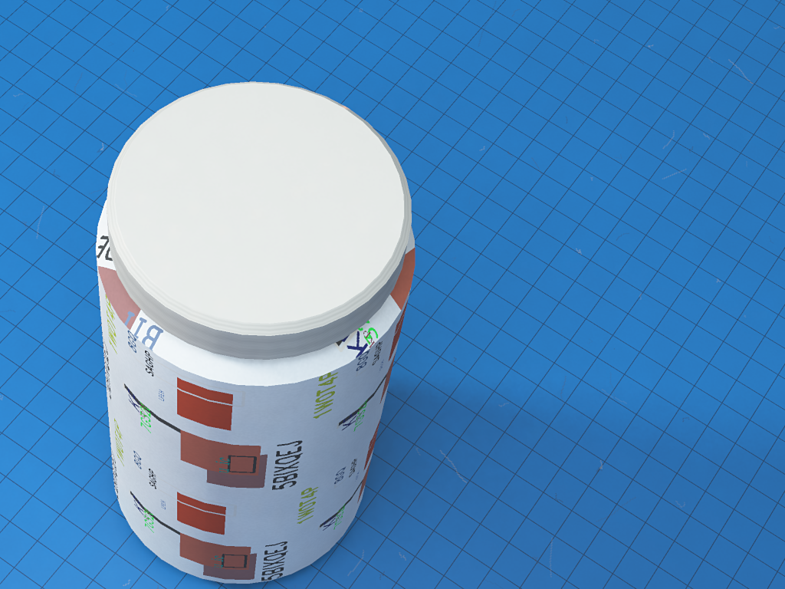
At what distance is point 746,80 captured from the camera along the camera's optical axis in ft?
2.026

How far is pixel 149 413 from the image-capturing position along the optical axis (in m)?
0.416

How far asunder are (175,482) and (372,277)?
3.78 inches

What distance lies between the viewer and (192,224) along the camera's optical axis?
381 millimetres

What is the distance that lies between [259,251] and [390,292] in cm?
3.4

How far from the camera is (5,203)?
0.555m

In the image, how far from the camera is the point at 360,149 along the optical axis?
0.397m

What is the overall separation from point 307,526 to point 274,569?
0.026 metres

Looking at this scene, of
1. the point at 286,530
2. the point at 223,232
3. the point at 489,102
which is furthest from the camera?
the point at 489,102

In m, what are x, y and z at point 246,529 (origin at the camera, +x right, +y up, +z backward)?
(-0.040, -0.064, -0.456)

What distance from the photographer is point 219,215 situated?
383mm

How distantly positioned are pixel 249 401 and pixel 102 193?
0.627ft

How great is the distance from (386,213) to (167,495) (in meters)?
0.112

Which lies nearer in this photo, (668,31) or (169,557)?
(169,557)

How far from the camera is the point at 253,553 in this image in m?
0.471

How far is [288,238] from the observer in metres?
0.382

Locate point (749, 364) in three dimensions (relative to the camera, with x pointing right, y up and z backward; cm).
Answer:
(11.8, -2.3, -55.5)

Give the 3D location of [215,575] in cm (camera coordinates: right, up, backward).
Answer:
(-5.1, -8.1, -48.6)

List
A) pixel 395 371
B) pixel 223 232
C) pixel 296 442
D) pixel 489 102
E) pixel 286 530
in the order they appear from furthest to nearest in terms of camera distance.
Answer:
1. pixel 489 102
2. pixel 395 371
3. pixel 286 530
4. pixel 296 442
5. pixel 223 232

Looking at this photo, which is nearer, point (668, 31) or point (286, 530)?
point (286, 530)

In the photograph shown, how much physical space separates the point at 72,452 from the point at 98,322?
0.046 m

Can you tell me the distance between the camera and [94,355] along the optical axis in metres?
0.530
